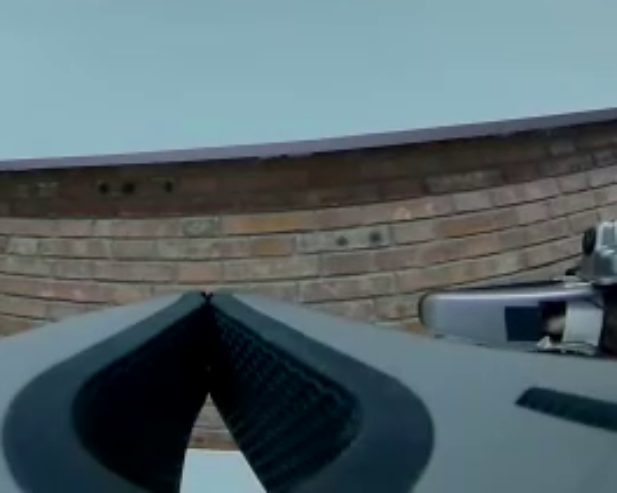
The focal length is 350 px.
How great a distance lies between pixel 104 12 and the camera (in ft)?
2.750

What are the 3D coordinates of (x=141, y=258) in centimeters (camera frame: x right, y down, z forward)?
(-45.5, 5.3, 93.3)

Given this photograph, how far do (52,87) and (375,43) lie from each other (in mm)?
997

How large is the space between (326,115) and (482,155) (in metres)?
0.520

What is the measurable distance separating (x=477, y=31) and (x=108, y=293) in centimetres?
133.2

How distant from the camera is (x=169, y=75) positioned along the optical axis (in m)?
0.836

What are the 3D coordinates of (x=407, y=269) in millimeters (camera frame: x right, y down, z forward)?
(262, 67, 987)

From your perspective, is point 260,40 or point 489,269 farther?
point 489,269

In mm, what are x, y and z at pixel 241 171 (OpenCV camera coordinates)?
(-185, -207, 977)

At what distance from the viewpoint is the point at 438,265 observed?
3.266 feet

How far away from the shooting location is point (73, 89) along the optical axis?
0.809 metres

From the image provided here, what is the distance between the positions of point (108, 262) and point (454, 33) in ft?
4.005

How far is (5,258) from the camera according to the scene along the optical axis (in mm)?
898

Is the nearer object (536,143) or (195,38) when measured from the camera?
(195,38)

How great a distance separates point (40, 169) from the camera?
0.929 meters

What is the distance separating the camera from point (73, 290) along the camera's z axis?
90.8 cm

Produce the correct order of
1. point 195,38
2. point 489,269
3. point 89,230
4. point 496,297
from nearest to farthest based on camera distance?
point 496,297
point 195,38
point 89,230
point 489,269

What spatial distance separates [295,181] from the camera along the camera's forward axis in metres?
0.986

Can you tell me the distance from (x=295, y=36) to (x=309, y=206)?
489 millimetres

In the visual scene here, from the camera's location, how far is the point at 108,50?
829 millimetres

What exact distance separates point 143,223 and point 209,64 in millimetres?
498

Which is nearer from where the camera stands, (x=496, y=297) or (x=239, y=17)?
(x=496, y=297)

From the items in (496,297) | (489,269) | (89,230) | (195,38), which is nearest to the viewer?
(496,297)
